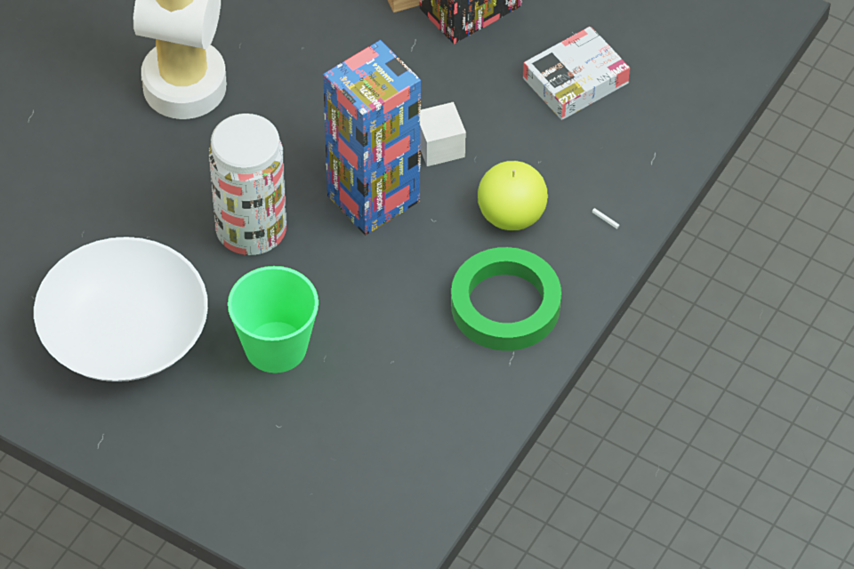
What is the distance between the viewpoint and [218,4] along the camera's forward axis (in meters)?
3.06

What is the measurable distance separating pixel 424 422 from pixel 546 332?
0.16 m

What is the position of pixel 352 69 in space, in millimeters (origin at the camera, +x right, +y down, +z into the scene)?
(-73, -210, 2907)

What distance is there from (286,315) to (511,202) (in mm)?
255

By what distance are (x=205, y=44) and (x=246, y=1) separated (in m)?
0.19

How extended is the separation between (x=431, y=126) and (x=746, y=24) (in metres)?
0.39

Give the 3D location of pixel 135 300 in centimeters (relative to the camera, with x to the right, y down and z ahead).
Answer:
(-29.3, 1.6, 298.7)

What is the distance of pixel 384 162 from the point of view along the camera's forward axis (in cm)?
296.3

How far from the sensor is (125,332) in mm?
2964

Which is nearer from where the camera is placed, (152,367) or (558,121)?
(152,367)

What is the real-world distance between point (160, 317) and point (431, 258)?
28.2cm

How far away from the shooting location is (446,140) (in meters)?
3.06

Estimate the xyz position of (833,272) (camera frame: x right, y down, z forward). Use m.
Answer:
(0.553, -0.016, 4.040)

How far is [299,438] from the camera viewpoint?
114.13 inches

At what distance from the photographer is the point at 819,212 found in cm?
409.8

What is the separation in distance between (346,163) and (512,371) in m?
0.27

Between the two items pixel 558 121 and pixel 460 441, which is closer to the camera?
pixel 460 441

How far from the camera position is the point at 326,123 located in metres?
2.96

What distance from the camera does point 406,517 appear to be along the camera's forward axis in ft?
9.35

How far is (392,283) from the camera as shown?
3.01 metres
